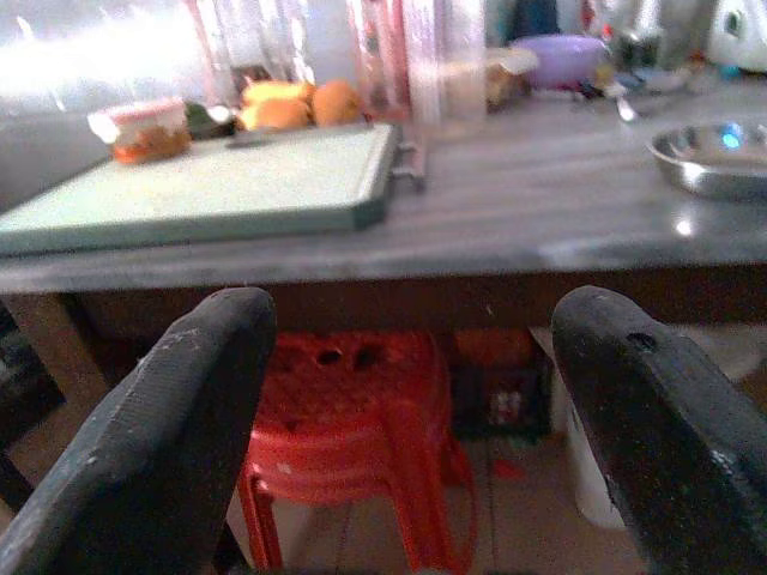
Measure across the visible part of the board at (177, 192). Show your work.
True size ≈ 36.0 cm
Edges: (20, 205), (389, 175)
Apparent size = √((389 − 20)² + (205 − 175)²) = 370 px
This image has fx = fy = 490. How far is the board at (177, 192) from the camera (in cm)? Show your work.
Depth = focal length × true size / apparent size = 490 × 36.0 / 370 = 47.7 cm
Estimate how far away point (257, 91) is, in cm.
70.5
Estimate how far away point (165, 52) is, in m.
0.912
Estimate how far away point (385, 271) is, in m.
0.326
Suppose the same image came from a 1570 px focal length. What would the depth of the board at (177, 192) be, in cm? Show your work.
Depth = focal length × true size / apparent size = 1570 × 36.0 / 370 = 152.8 cm
